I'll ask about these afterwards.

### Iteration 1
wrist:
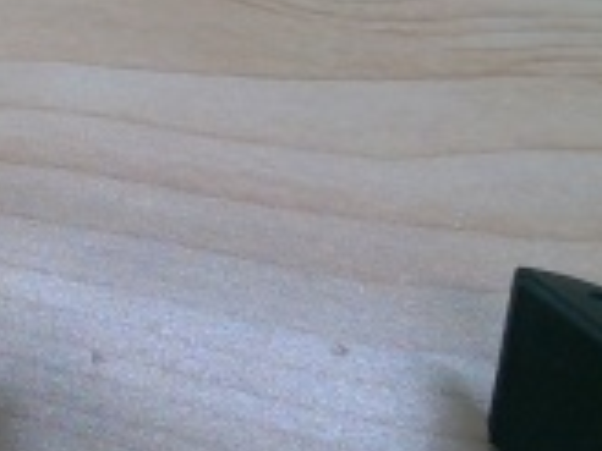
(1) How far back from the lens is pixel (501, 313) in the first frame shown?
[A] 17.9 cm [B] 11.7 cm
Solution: B

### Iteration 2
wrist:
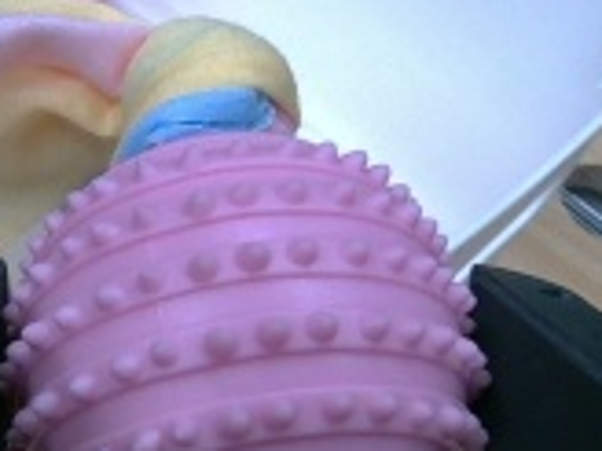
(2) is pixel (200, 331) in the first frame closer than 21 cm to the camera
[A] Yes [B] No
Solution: A

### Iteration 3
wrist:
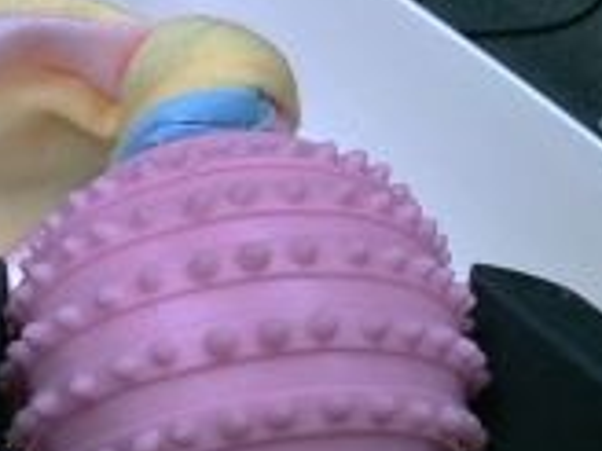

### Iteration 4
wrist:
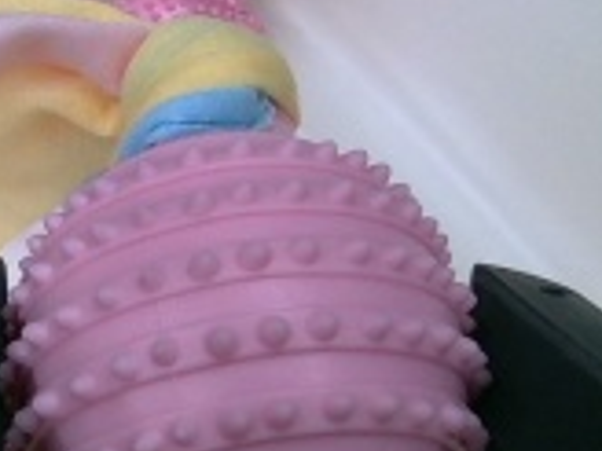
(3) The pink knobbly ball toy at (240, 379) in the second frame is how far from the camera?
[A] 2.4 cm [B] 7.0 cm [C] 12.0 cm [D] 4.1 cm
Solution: B

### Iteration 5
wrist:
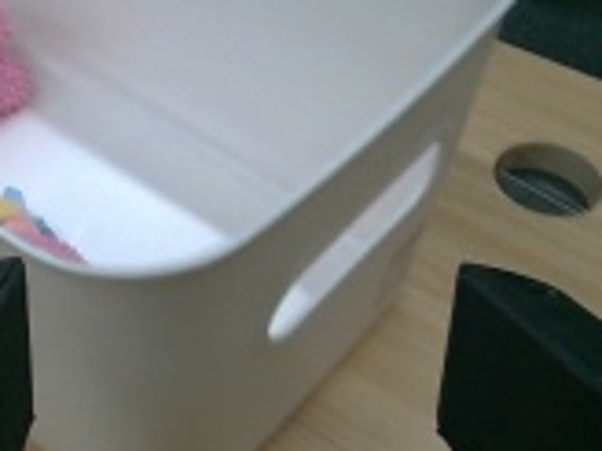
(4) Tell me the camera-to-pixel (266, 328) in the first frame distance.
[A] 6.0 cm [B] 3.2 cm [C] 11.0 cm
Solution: C
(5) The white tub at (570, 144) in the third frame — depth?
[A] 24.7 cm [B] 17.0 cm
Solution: A
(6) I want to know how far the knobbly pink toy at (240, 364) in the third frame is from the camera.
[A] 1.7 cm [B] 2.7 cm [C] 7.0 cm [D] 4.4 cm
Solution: C
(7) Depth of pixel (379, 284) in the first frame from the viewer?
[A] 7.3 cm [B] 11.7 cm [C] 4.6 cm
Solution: B
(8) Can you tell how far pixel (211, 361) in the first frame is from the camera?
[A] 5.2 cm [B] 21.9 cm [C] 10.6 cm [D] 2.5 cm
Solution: C
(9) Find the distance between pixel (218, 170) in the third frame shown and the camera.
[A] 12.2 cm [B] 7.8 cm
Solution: B
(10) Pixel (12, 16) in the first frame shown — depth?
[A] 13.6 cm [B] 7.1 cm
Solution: A
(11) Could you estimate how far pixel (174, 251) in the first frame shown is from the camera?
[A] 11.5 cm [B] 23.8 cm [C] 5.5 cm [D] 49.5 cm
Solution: A
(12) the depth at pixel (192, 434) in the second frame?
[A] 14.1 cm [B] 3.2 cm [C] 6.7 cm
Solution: C
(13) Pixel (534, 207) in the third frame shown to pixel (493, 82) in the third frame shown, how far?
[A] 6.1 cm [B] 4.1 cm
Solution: B
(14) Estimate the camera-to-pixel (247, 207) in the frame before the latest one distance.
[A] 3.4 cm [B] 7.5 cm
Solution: B
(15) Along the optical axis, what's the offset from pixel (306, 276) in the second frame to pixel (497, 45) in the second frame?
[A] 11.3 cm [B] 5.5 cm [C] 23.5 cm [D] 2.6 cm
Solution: C
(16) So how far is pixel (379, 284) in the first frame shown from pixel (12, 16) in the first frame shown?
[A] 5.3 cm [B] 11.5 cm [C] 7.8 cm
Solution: C
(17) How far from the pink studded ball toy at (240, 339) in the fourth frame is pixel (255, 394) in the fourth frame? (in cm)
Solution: 0.5 cm
